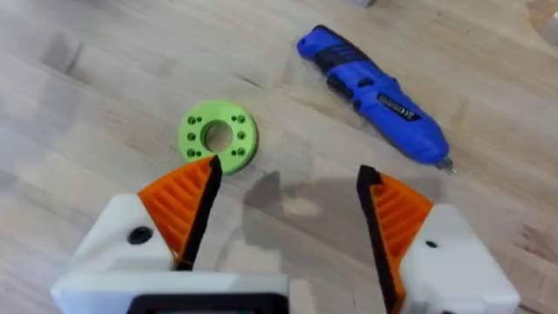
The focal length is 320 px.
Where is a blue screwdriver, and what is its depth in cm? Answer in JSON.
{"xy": [375, 92], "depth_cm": 33.8}
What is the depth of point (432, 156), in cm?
33.2
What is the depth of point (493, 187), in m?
0.36
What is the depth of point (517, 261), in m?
0.35
